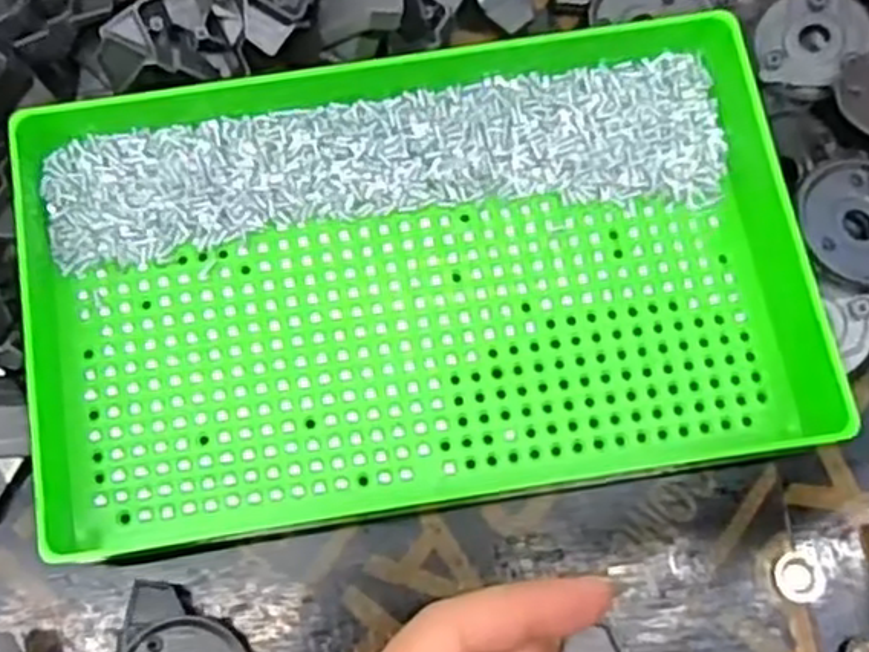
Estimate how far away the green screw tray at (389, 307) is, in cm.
32.1
